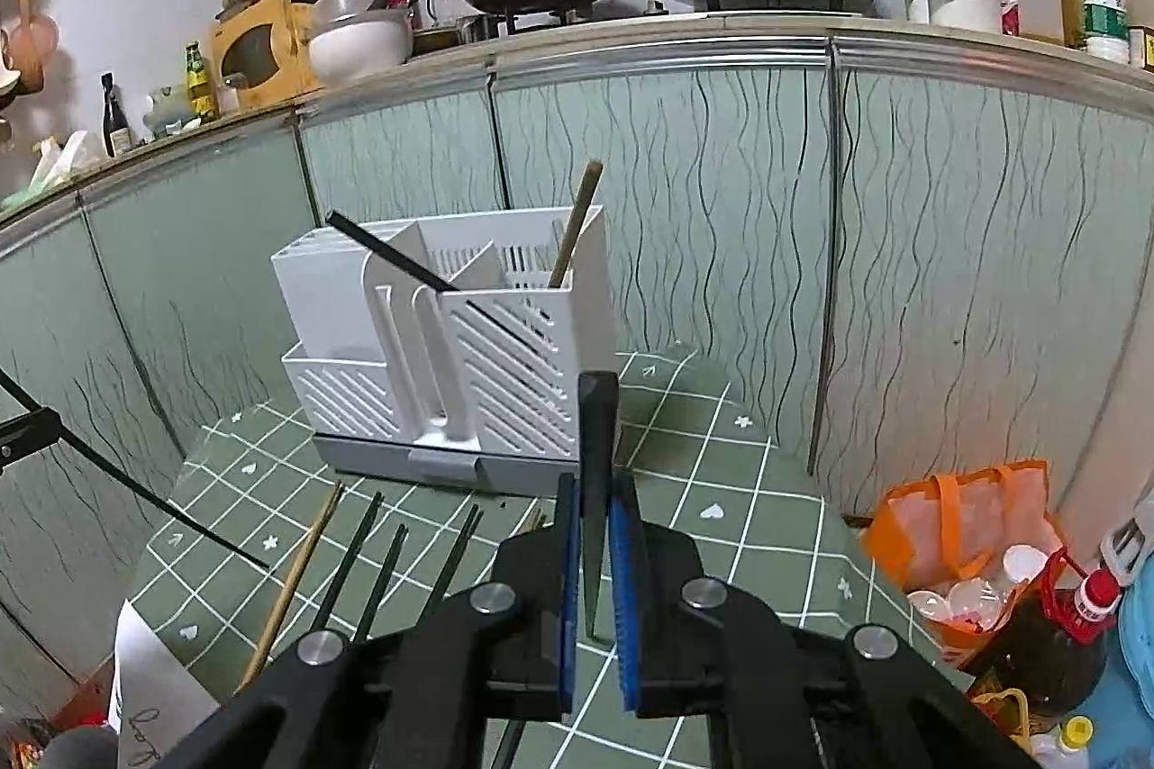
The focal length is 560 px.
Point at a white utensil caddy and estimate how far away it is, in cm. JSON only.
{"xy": [411, 381], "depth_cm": 36.4}
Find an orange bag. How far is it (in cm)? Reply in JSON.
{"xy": [941, 528], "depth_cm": 51.1}
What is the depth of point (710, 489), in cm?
37.8
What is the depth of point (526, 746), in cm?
22.8
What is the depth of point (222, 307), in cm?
80.8
